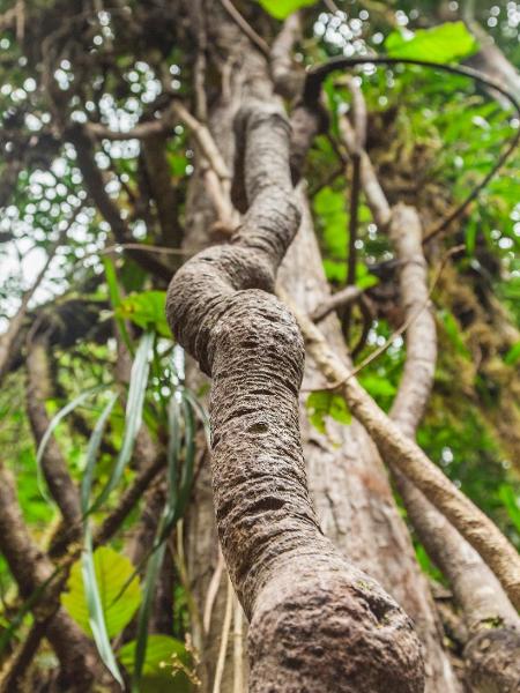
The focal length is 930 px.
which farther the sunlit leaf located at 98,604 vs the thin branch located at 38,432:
The thin branch.
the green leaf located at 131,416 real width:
0.02 m.
